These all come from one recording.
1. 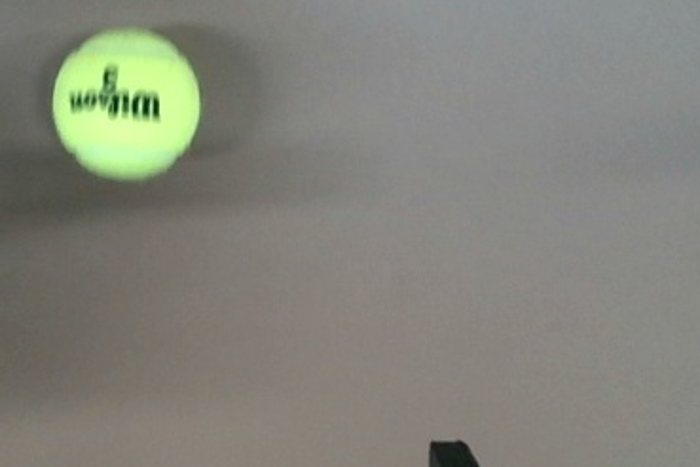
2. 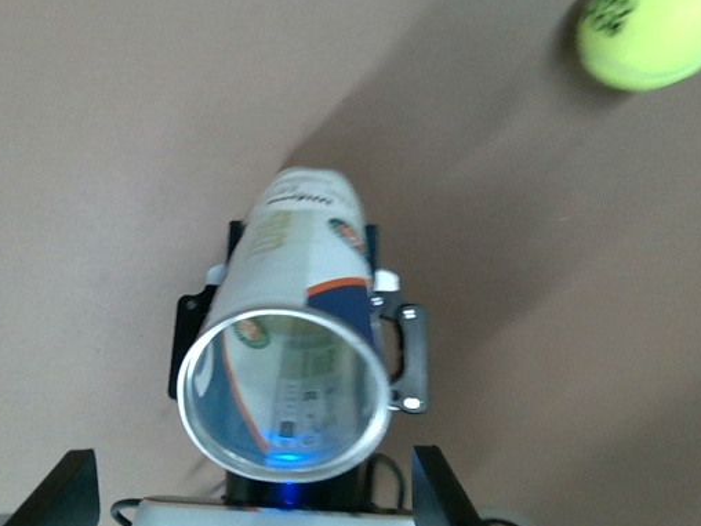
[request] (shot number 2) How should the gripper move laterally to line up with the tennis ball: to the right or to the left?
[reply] right
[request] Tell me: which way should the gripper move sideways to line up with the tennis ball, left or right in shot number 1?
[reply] left
